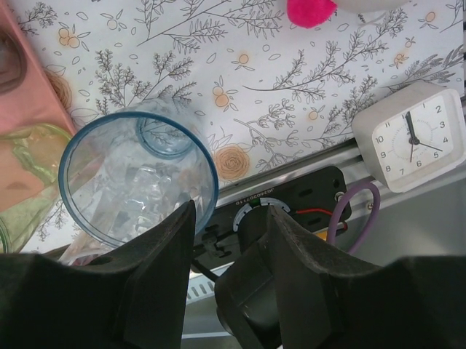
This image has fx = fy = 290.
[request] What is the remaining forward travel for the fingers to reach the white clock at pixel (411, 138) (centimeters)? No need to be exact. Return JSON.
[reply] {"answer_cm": 12}
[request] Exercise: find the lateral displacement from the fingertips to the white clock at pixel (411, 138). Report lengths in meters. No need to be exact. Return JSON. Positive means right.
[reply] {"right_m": 0.17}
